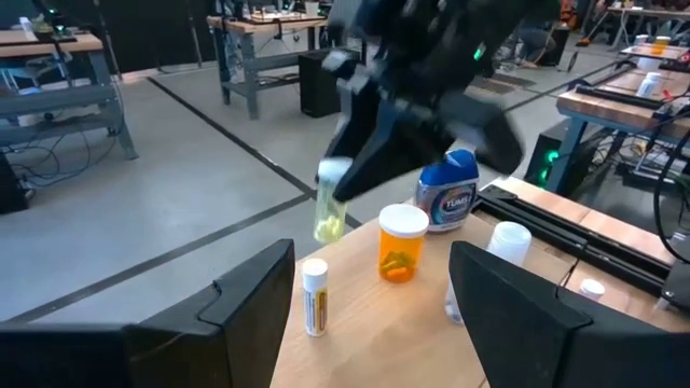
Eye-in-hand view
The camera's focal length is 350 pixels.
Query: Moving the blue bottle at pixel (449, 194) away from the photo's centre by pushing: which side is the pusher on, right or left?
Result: Left
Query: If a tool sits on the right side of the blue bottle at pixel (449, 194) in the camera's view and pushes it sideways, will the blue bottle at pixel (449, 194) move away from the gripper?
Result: No
